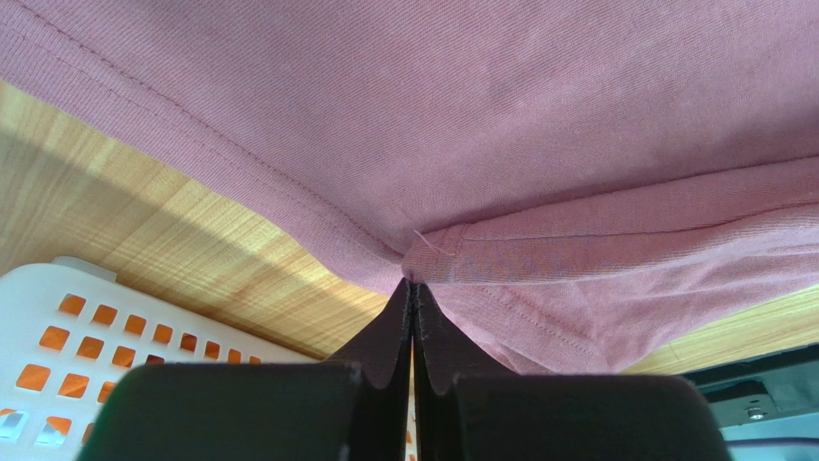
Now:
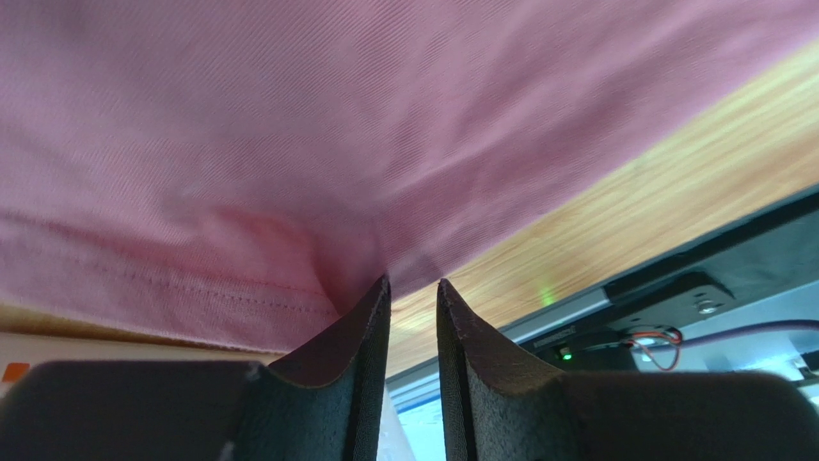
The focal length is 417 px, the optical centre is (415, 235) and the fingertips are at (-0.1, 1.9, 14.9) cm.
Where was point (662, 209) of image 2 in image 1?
[756, 327]
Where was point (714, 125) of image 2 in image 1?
out of view
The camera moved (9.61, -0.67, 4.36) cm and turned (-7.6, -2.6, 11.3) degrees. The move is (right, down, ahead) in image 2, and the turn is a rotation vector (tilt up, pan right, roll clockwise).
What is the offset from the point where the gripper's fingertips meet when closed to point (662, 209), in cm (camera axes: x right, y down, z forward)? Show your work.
In image 1: (756, 327)
Lens distortion: small
Without the rotation = (756, 327) rotated by (7.6, 2.6, -11.3) degrees = (792, 201)
Disparity in x = 792 - 662 = 130 px
Pixels from centre = 792 - 415 = 377 px
Depth = (focal length × move right - pixels from centre × move ahead) / disparity = (417 × 9.61 - 377 × 4.36) / 130 = (4007.37 - 1643.72) / 130 = 2363.65 / 130 = 18.2 cm
Right of the camera = (x - centre x) × depth / focal length = (662 - 415) × 18.2 / 417 = 10.8 cm
Down from the camera = (y - centre y) × depth / focal length = (209 - 235) × 18.2 / 417 = -1.1 cm
From the fingertips = (right, down, depth) - fingertips = (10.8, -1.1, 18.2) - (-0.1, 1.9, 14.9) = (10.9, -3.0, 3.3) cm
Would closing now pinch that exact spot? no
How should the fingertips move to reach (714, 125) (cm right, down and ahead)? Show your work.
In image 1: out of view, so can't triangulate
Depth ≈ 13.1 cm
Right of the camera = (x - centre x) × depth / focal length = (714 - 415) × 13.1 / 417 = 9.4 cm
Down from the camera = (y - centre y) × depth / focal length = (125 - 235) × 13.1 / 417 = -3.5 cm
From the fingertips = (right, down, depth) - fingertips = (9.4, -3.5, 13.1) - (-0.1, 1.9, 14.9) = (9.5, -5.4, -1.8) cm
Would closing now pinch that exact spot? no
